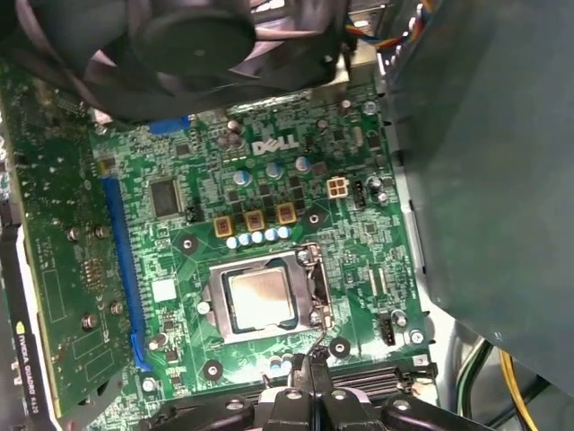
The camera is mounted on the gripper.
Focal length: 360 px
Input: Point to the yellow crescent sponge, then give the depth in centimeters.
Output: This photo doesn't show any yellow crescent sponge.
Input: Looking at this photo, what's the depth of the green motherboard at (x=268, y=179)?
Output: ~20.6 cm.
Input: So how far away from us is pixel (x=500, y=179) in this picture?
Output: ~11.1 cm.
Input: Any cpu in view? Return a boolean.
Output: True
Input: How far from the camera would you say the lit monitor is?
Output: No lit monitor in view, so I can't say.
